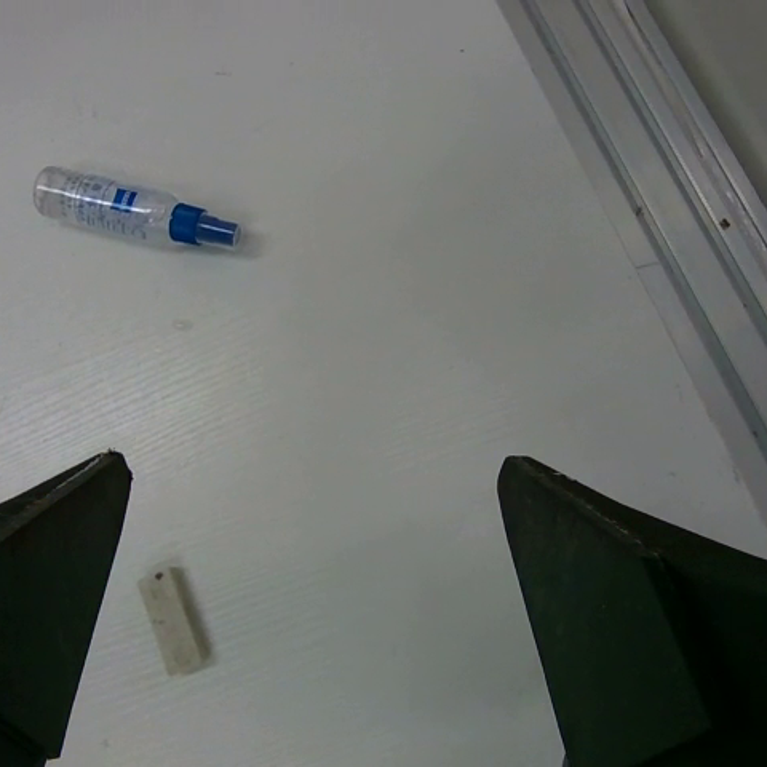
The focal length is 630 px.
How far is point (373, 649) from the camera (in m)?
0.331
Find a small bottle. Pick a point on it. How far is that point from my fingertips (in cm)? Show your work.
Where the fingertips would meet: at (309, 469), depth: about 14.9 cm
Small bottle: at (85, 200), depth: about 37.2 cm
Ahead = object depth - fingertip depth = 37.2 - 14.9 = 22.3 cm
Right of the fingertips: about -13.3 cm
Down from the fingertips: about -12.8 cm
Total distance = sqrt(ahead^2 + right^2 + down^2) = sqrt(22.3^2 + (-13.3)^2 + (-12.8)^2) = 28.9 cm
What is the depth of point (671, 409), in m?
0.333
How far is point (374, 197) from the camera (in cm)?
37.8
